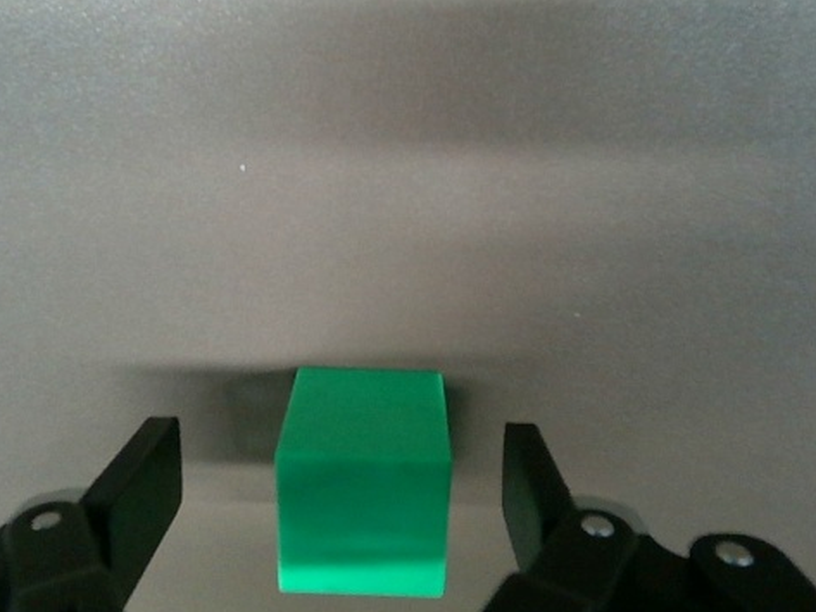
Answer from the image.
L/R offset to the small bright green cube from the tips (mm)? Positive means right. 6
